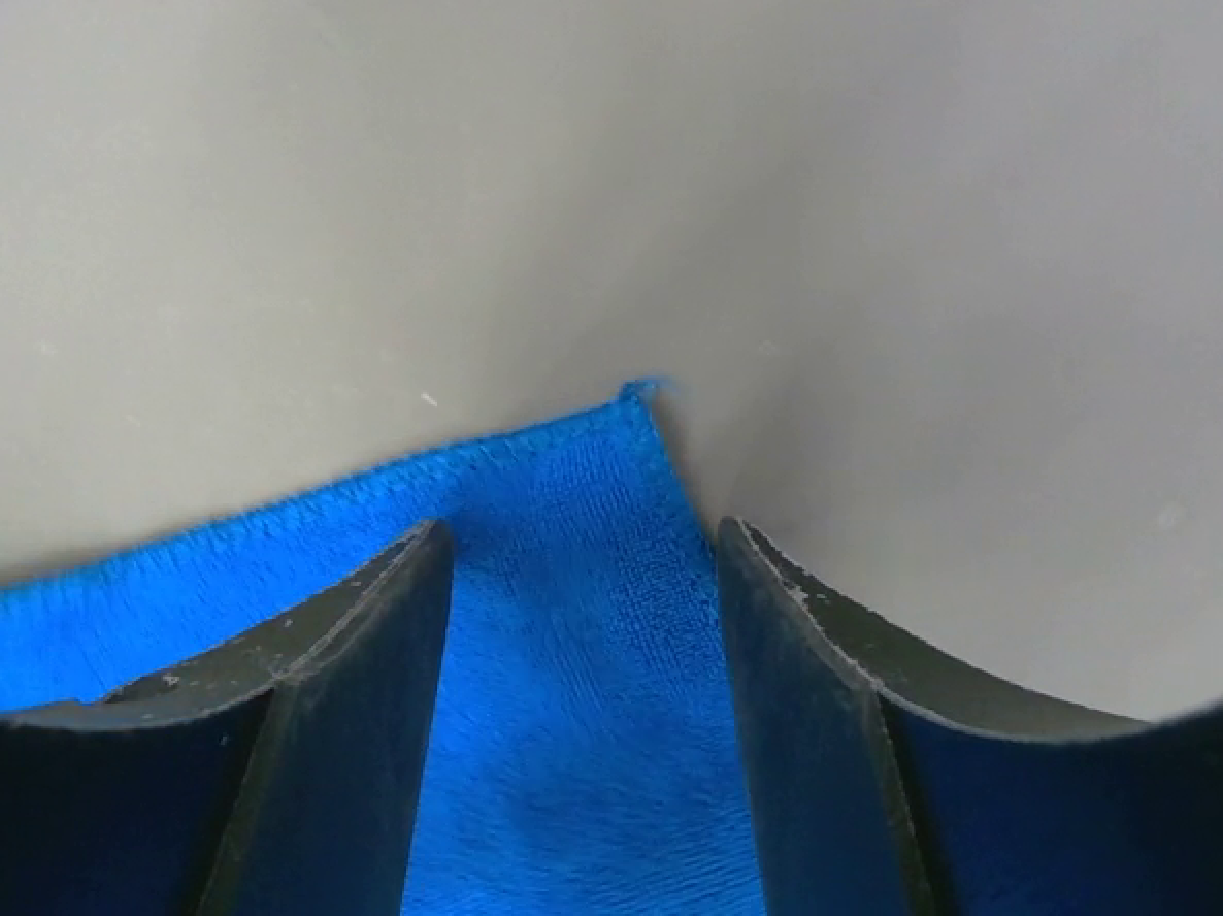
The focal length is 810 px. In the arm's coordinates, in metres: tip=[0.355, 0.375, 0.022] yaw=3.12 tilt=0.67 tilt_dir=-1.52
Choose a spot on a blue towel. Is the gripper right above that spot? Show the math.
Blue towel: pixel (582, 780)
Spot straight below the gripper: (582, 536)
Offset right in the image ≈ -0.001 m
Offset up in the image ≈ -0.053 m
Image right, in the arm's axes = (cos(yaw), sin(yaw)) = (cos(3.12), sin(3.12)) = (-1.000, 0.022)
Image up, in the arm's axes = (-sin(yaw), cos(yaw)) = (-0.022, -1.000)
Move = offset right × image right + offset up × image up = -0.001 × (-1.000, 0.022) + (-0.053) × (-0.022, -1.000) = (0.002, 0.053) m
Target = tip + move = (0.355, 0.375) + (0.002, 0.053) = (0.357, 0.428) m
Length of the move = √(0.002² + 0.053²) = 0.053 m
Lined up (within 0.02 m)? 0.053 ≥ 0.02, so no
